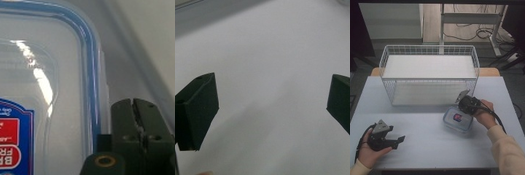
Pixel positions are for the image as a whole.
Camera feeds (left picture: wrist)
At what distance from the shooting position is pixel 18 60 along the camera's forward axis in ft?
0.437

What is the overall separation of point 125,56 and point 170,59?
0.029 meters

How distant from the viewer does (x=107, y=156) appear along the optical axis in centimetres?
7.2

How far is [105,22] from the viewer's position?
0.165m

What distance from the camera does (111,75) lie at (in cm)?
15.8

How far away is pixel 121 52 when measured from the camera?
16.3cm

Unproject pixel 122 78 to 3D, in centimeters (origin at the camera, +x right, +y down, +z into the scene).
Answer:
(2.2, -0.6, 15.9)

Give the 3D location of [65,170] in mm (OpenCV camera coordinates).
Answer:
(-11, 42, 126)

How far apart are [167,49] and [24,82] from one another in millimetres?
91

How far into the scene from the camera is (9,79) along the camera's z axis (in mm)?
128

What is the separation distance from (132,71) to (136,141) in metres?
0.090

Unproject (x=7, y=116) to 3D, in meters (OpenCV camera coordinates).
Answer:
(-0.037, 0.014, 0.121)

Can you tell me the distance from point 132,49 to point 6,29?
76 millimetres

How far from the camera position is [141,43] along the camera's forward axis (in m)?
0.160

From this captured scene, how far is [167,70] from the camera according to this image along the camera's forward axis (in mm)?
158

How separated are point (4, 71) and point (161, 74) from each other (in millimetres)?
92

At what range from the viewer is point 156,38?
0.161 m
